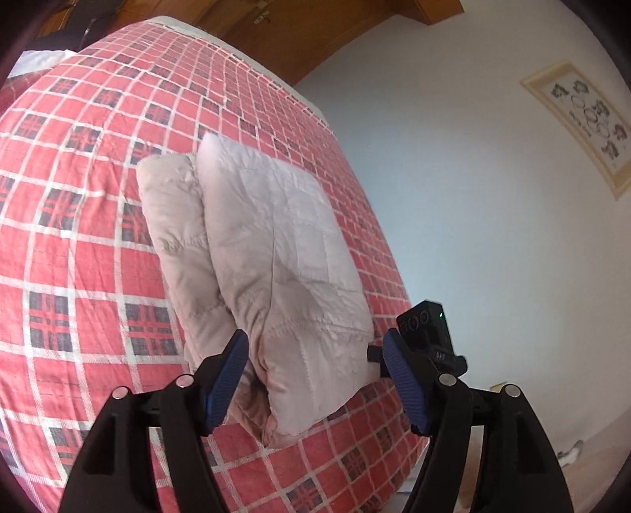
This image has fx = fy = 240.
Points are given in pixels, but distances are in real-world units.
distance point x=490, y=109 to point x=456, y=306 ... 115.0 centimetres
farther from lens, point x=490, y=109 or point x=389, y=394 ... point x=490, y=109
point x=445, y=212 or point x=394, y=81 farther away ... point x=394, y=81
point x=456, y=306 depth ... 100.4 centimetres
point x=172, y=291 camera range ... 16.2 centimetres
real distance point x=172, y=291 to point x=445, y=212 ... 122.7 centimetres
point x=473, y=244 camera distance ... 97.4 centimetres
